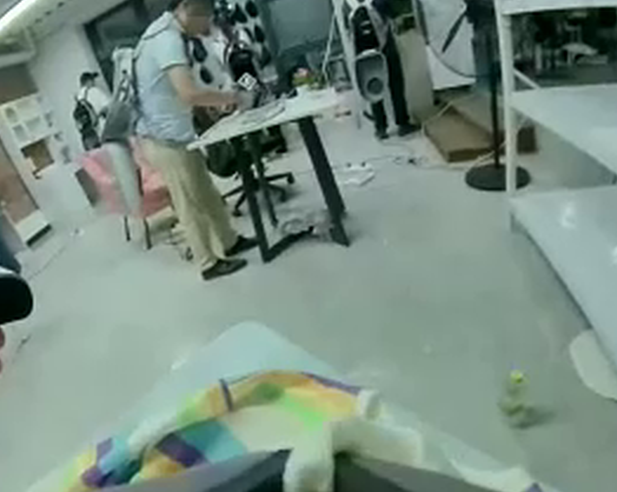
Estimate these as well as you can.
Checking: how far is the spot at pixel [62, 149] from my camera right now?
A) 16.0 feet
B) 9.6 feet

A

Checking: how far is the spot at pixel [309, 168] from my camera right now?
A) 23.1 feet
B) 10.6 feet

B

Checking: how far is the spot at pixel [509, 394] from my camera right now?
A) 2.6 feet
B) 1.6 feet

A

Checking: how far is the spot at pixel [573, 406] from my camera right now?
A) 7.3 feet
B) 4.4 feet
C) 2.7 feet

C

Checking: how far is the spot at pixel [297, 377] from my camera right now?
A) 1.2 feet
B) 0.6 feet
C) 2.4 feet

A

Checking: how far is the spot at pixel [321, 24] from my camera right now?
A) 13.5 feet
B) 21.7 feet

A

What's the distance from my viewpoint to the spot at pixel [385, 220]?
A) 6.8 feet
B) 14.5 feet
C) 31.2 feet

A

